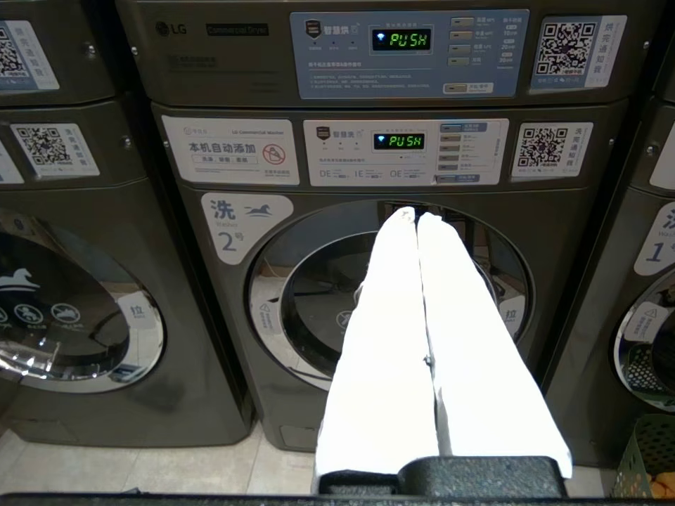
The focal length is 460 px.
what is distance of the surface at (565, 254) to the camera
Report lengths in centimetres.
=> 77.4
Less than 30 cm between the lens and the surface at (398, 66)?
=> no
How far are the surface at (251, 273) and the surface at (565, 254) from each other in centimetres?
=> 55.3
What is the depth value of the surface at (251, 273) in centimetres?
=> 85.1
What's the range from the camera to the surface at (244, 308) in centimetres?
=> 91.8
Estimate the camera's range to the surface at (184, 189). Report lengths in centimetres.
=> 74.6
Which is nearer in depth, the surface at (609, 79) or the surface at (131, 471)?
=> surface at (609, 79)
